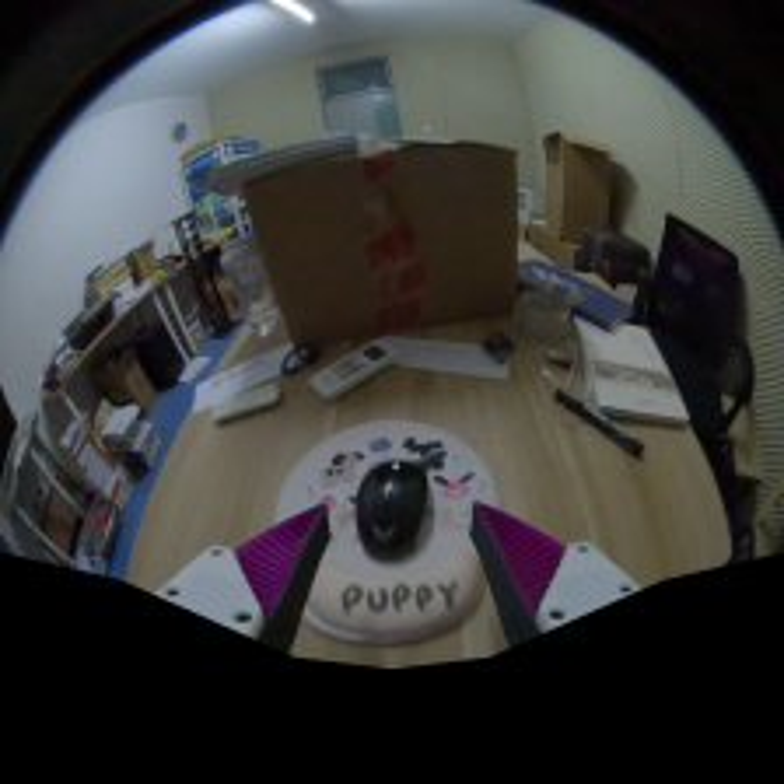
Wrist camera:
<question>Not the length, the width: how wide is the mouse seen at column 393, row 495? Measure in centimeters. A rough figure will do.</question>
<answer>About 6 centimeters across.</answer>
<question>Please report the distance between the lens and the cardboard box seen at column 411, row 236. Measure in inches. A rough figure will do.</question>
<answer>Maybe 16 inches.</answer>
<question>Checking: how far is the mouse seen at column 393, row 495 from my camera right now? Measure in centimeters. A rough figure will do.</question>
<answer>It's 26 centimeters away.</answer>
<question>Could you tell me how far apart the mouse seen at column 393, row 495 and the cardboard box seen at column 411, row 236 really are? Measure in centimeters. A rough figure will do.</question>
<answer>Around 36 centimeters, point to point.</answer>
